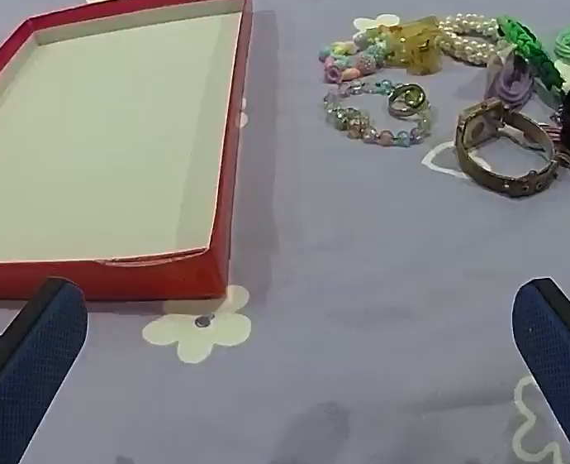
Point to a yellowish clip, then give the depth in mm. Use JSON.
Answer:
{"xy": [411, 45], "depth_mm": 309}

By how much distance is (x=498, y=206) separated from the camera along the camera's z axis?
0.23 meters

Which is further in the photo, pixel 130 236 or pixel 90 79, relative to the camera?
pixel 90 79

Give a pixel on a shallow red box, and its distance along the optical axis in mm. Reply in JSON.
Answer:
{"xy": [59, 140], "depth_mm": 302}

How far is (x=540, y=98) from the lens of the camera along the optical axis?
0.961 feet

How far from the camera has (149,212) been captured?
0.25 m

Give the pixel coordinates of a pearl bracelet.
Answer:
(469, 40)

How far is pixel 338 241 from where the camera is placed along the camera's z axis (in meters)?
0.22

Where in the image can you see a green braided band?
(531,53)

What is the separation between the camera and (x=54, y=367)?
0.10m

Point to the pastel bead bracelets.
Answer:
[374,107]

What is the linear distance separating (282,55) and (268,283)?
0.20 metres

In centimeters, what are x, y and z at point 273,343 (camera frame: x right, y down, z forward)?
(-0.4, 4.1, 18.2)

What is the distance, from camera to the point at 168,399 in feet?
0.56

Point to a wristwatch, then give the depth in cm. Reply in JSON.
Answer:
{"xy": [502, 148], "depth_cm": 26.0}

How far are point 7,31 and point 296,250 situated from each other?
1.254 ft

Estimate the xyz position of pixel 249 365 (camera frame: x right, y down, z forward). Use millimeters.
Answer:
(-12, 48, 176)

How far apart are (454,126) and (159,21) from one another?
264 millimetres

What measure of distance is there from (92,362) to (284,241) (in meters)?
0.10

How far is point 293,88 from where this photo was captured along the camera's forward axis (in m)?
0.31

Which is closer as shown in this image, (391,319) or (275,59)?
(391,319)

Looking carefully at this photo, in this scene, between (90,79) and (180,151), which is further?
(90,79)

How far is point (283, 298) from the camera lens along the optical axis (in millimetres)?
200
